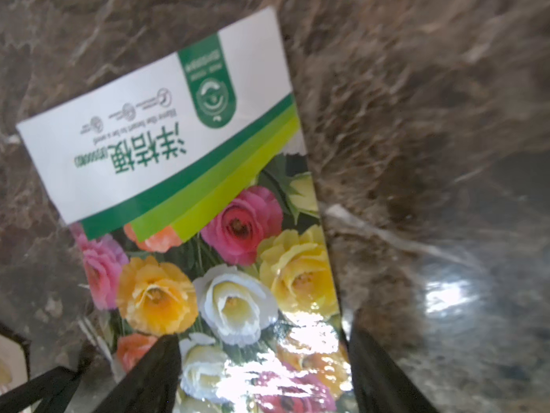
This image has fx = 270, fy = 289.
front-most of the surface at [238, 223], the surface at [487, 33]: the surface at [487, 33]
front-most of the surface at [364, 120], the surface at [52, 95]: the surface at [364, 120]
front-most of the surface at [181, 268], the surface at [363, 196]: the surface at [363, 196]
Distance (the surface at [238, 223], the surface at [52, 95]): 94 mm
